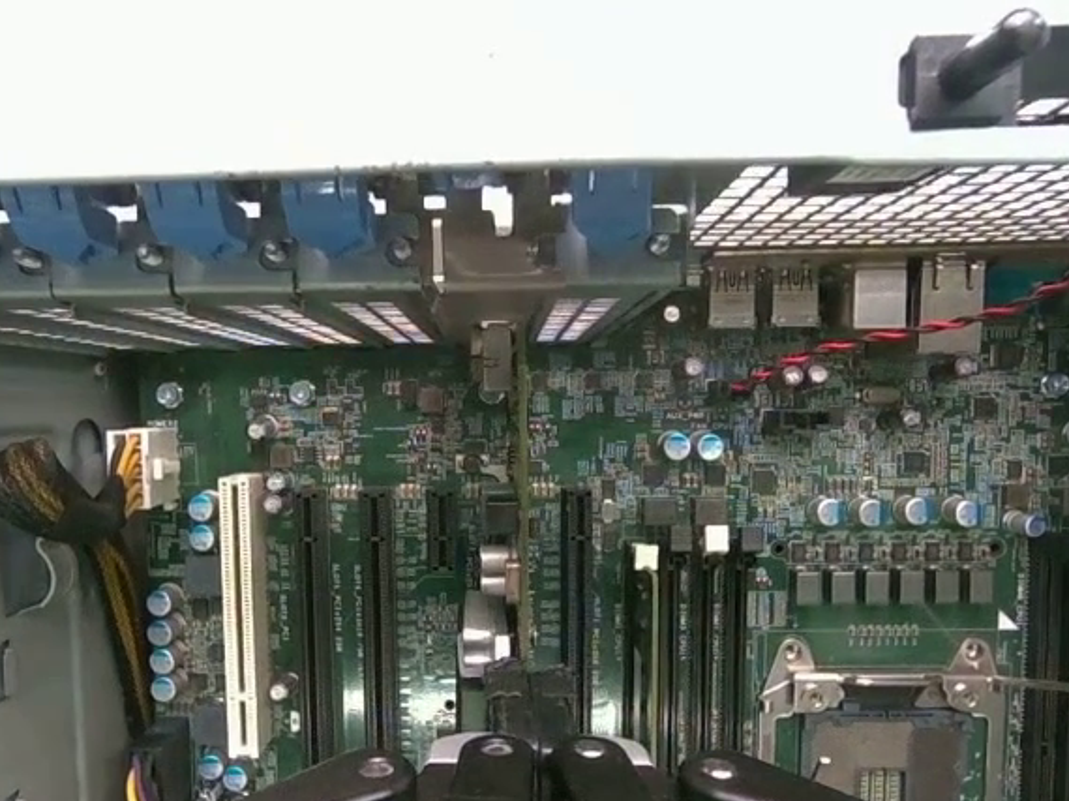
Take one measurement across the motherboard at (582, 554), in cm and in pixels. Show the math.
True size ~ 27.0 cm
Opposite edges: (151, 531), (1028, 578)
Size in pixels = sqrt((1028 - 151)**2 + (578 - 531)**2) = 878 px
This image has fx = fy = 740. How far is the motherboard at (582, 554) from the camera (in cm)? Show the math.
Depth = focal length * true size / size in pixels = 740 * 27.0 / 878 = 22.8 cm
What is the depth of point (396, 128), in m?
0.075
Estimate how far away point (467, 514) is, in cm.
22.6
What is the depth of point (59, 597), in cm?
19.7
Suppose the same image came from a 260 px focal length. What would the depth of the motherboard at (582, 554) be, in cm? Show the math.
Depth = focal length * true size / size in pixels = 260 * 27.0 / 878 = 8.0 cm
